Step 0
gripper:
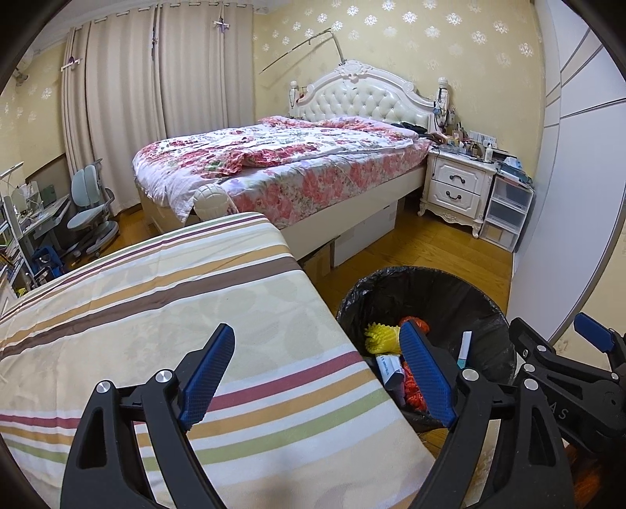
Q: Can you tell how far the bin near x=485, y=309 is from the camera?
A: Around 314 millimeters.
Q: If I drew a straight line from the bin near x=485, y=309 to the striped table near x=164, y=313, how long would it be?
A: Looks like 449 millimeters.
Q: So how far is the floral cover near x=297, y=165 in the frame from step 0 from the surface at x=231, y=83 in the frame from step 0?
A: Close to 2644 millimeters.
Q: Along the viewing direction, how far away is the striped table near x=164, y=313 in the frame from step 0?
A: 217 millimeters from the camera.
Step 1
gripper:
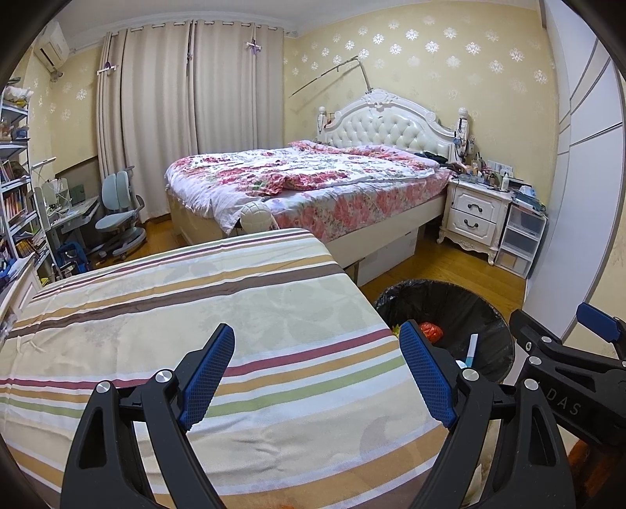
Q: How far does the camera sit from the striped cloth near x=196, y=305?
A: Roughly 289 millimeters from the viewpoint.
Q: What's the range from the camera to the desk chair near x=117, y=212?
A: About 1784 millimeters.
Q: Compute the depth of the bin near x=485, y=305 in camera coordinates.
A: It's roughly 380 millimeters from the lens.
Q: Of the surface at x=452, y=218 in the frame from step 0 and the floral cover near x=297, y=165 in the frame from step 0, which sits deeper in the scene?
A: I think the surface at x=452, y=218 in the frame from step 0.
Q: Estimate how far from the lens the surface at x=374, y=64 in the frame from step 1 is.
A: Roughly 1916 millimeters.
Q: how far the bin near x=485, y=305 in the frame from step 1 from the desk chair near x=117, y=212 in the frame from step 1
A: Approximately 2812 millimeters.
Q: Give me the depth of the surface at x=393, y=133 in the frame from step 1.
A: About 2080 millimeters from the camera.
